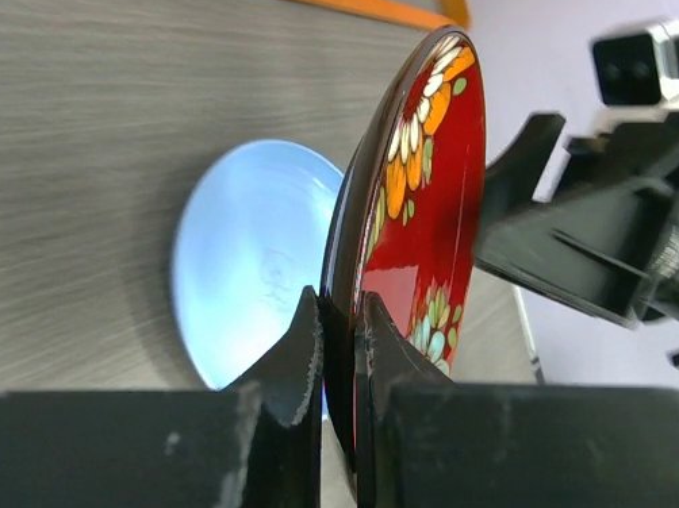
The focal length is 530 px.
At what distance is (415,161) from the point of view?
0.183m

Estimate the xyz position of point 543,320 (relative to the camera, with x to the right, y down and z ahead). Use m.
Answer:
(0.296, 0.097, 0.764)

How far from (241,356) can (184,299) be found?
0.067 metres

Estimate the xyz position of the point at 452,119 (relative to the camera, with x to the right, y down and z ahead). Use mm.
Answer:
(43, -51, 197)

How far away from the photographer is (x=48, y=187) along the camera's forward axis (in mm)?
286

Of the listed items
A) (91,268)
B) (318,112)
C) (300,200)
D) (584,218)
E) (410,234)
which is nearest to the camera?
(410,234)

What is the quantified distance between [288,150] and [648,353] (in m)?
0.574

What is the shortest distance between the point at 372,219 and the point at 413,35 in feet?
1.748

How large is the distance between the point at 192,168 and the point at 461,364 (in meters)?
0.356

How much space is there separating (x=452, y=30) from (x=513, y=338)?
571mm

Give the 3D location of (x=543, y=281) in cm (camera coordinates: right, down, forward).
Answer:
(8.6, 1.2, 22.3)

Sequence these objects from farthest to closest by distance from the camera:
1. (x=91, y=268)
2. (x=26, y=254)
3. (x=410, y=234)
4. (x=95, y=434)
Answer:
1. (x=91, y=268)
2. (x=26, y=254)
3. (x=410, y=234)
4. (x=95, y=434)

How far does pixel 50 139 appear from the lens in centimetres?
29.0

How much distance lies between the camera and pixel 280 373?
0.086 meters

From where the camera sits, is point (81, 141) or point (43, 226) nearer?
point (43, 226)

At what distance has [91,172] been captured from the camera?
30.4cm

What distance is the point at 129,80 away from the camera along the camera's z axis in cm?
32.9

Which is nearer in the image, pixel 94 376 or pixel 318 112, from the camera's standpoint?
pixel 94 376

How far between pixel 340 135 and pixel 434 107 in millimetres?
297

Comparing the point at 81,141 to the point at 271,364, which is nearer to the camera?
the point at 271,364

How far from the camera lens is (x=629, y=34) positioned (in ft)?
0.859

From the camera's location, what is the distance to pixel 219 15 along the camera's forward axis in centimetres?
38.9

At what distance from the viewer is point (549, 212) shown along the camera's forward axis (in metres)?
0.215
